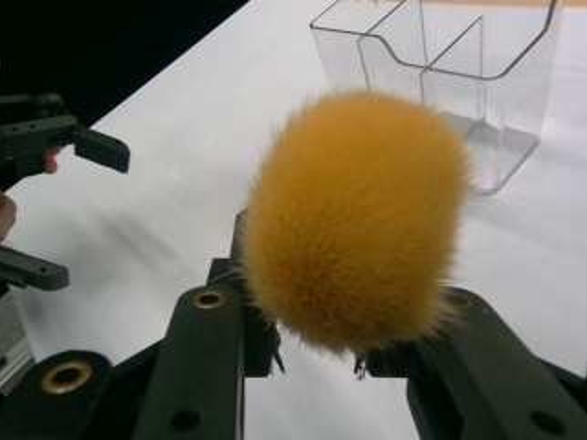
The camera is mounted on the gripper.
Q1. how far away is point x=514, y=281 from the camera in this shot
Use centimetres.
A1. 22.0 cm

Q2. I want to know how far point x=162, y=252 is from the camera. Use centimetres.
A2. 32.5 cm

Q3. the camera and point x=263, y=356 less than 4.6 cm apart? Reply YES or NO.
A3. NO

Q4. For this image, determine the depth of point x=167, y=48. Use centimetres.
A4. 93.3 cm

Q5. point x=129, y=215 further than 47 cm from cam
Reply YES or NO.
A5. NO

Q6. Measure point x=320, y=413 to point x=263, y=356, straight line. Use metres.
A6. 0.151 m

